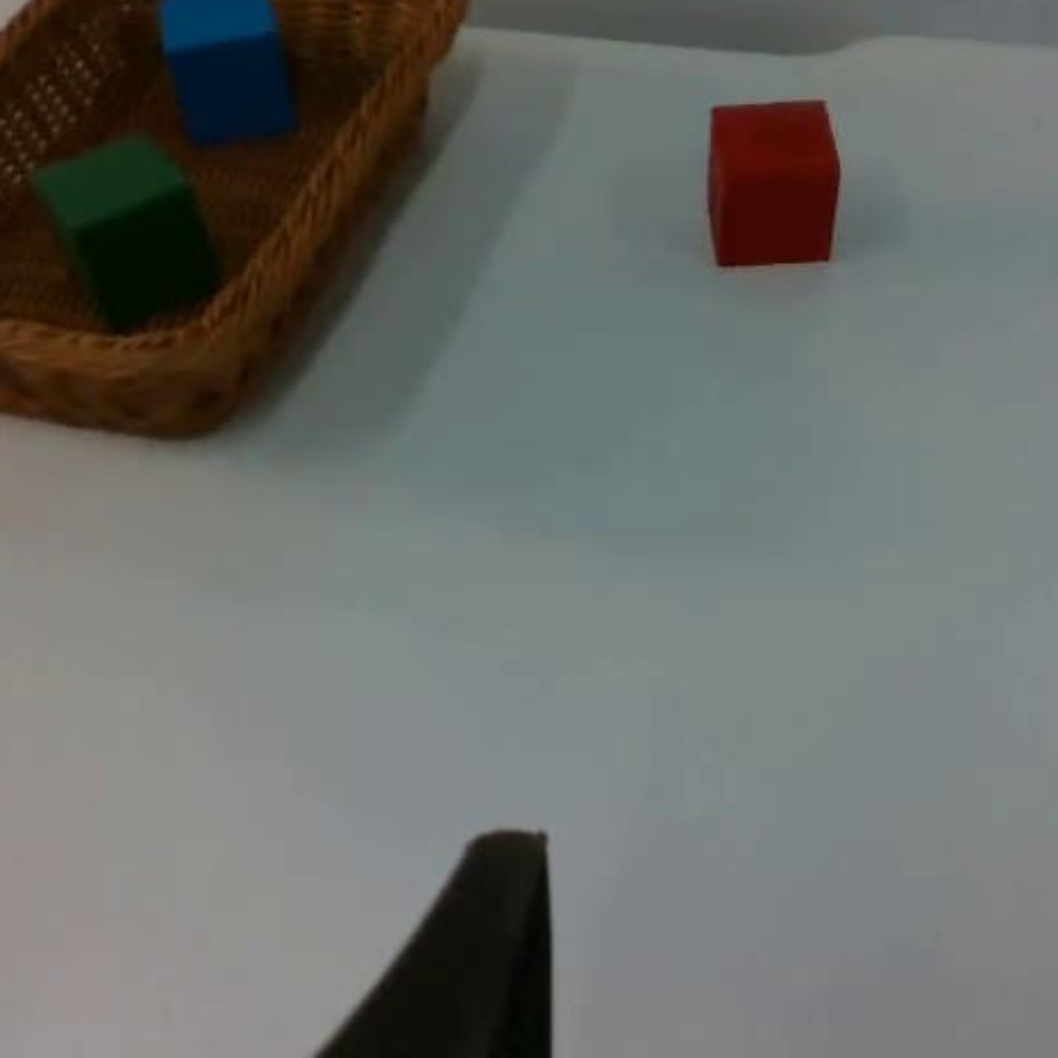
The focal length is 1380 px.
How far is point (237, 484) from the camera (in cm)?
53.0
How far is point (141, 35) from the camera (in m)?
0.687
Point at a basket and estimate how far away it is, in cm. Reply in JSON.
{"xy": [114, 382], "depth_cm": 49.0}
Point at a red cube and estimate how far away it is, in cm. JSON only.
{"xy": [773, 182], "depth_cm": 57.1}
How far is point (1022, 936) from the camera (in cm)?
40.5
